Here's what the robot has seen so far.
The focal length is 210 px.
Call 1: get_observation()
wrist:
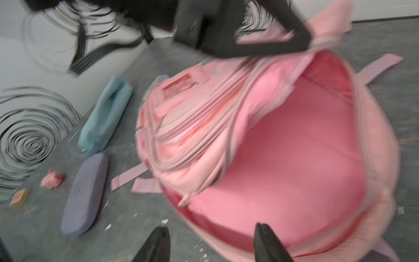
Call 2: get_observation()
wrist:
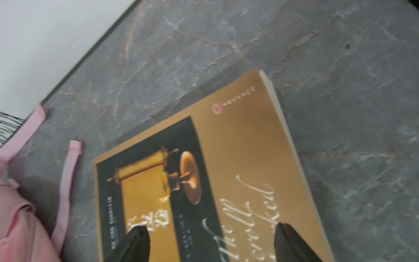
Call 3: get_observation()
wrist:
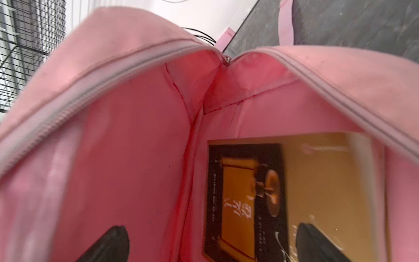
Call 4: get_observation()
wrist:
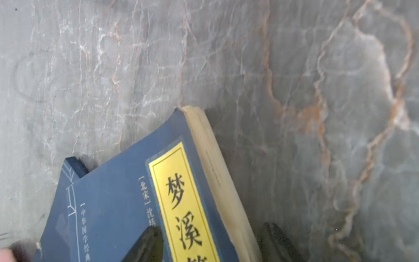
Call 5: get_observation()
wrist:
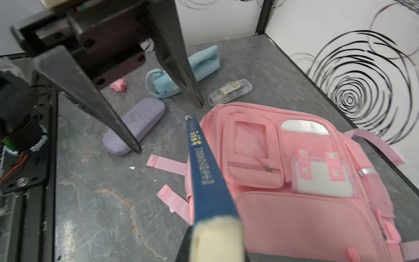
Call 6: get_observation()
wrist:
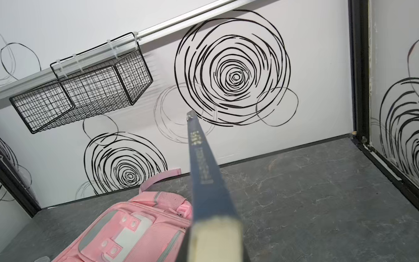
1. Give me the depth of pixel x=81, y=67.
It's roughly 56.8 centimeters from the lens.
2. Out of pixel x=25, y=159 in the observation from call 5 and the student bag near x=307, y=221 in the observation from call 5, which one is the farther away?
Pixel x=25, y=159 in the observation from call 5 is further.
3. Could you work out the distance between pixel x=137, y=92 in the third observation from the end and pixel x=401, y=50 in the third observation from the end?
Looks like 13.7 centimeters.
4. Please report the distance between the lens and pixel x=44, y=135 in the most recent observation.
The depth is 74.9 centimeters.
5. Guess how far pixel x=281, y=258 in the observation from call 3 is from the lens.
It's 17.6 centimeters away.
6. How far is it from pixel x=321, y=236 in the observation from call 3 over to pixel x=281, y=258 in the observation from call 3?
Around 11.0 centimeters.
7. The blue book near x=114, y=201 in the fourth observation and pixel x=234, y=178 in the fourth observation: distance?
About 7.5 centimeters apart.
